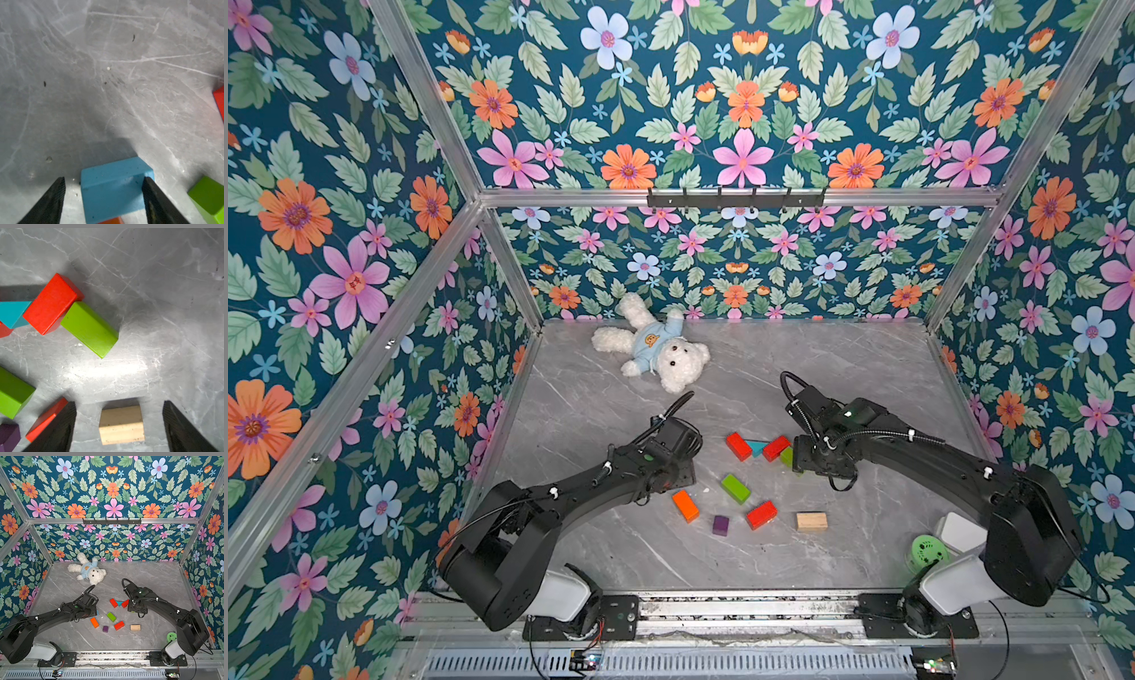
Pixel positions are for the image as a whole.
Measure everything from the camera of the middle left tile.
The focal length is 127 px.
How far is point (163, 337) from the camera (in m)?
0.169
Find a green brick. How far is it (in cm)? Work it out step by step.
Pixel: (89, 328)
Edge pixels: (69, 310), (112, 347)
Apparent size = sqrt((112 - 69)^2 + (347 - 310)^2) = 57 px
Physical size: about 6.0 cm
Depth = focal length * physical size / apparent size = 127 * 6.0 / 57 = 13.4 cm
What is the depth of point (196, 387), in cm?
18.5
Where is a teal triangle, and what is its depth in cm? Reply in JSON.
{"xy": [7, 311], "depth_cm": 13.6}
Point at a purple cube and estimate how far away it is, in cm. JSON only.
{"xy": [1, 436], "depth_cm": 18.8}
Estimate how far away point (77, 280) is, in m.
0.156
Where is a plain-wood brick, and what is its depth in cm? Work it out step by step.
Pixel: (120, 423)
Edge pixels: (98, 427), (143, 422)
Apparent size = sqrt((143 - 98)^2 + (427 - 422)^2) = 45 px
Physical size: about 5.9 cm
Depth = focal length * physical size / apparent size = 127 * 5.9 / 45 = 16.7 cm
